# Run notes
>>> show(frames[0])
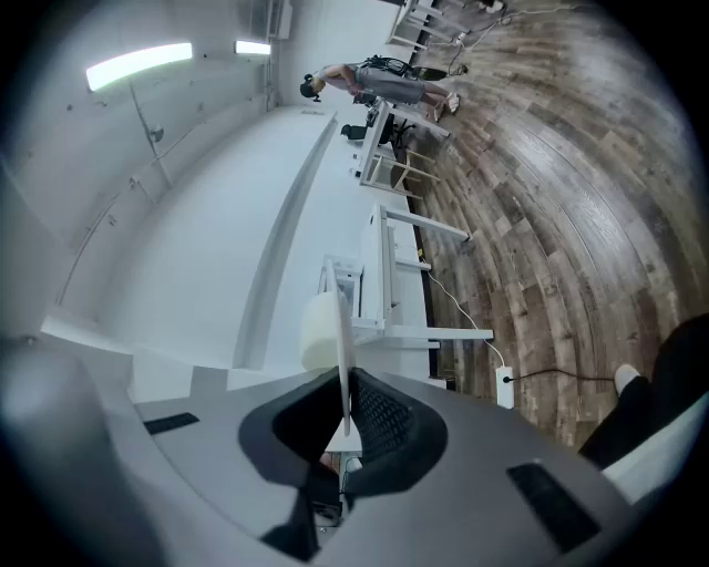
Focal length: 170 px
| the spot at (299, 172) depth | 1.66 meters |
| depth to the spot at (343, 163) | 2.14 meters |
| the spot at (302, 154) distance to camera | 1.81 meters |
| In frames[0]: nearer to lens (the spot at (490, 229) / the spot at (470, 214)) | The spot at (490, 229) |
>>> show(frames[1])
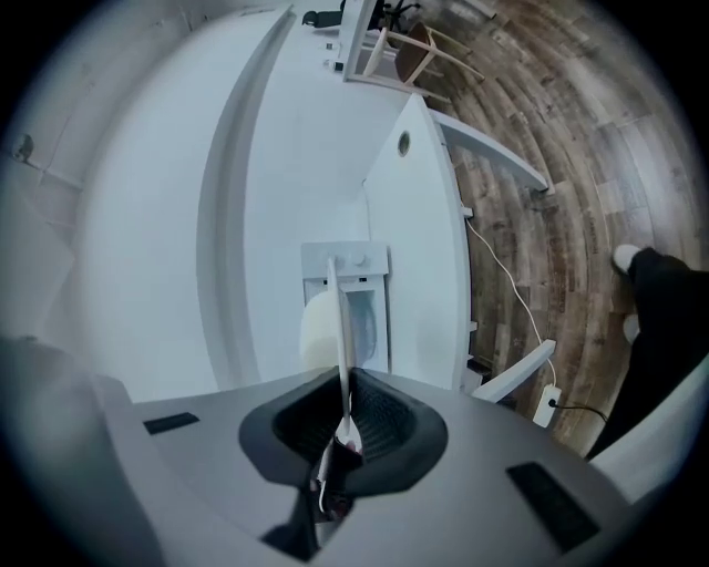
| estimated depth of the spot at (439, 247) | 0.28 meters |
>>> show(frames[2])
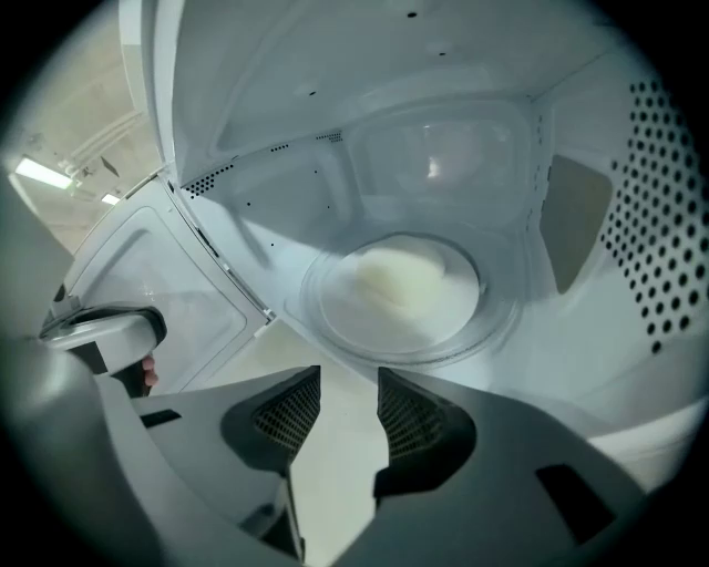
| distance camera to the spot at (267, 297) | 0.22 meters |
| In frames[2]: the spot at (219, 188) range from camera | 0.14 meters |
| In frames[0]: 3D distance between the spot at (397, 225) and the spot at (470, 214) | 0.79 meters |
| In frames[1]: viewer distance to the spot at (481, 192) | 0.80 meters |
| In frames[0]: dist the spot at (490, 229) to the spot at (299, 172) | 1.93 meters |
